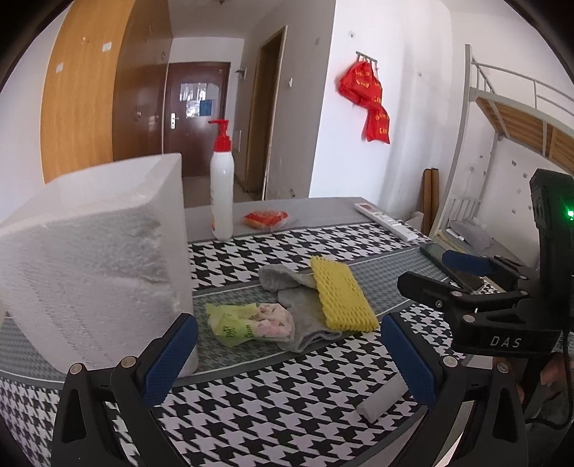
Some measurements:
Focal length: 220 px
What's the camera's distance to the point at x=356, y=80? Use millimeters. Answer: 1024 millimeters
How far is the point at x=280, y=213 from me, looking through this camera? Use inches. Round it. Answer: 17 inches
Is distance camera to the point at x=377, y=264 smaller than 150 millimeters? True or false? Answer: false
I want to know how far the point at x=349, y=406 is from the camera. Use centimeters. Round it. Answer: 16 centimeters
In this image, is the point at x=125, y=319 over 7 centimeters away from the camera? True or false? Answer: true
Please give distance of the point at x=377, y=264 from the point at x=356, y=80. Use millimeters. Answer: 1292 millimeters
